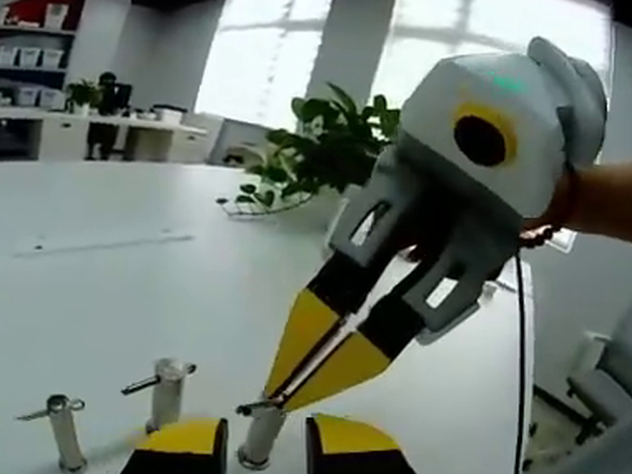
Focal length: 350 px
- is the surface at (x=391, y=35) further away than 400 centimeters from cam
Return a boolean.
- false
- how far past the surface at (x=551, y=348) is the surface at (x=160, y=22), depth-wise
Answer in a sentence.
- Relative to the camera, the surface at (x=160, y=22) is deeper than the surface at (x=551, y=348) by 277 centimeters.
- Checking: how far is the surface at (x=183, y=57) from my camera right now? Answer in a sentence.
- The camera sees the surface at (x=183, y=57) at a depth of 432 centimeters.
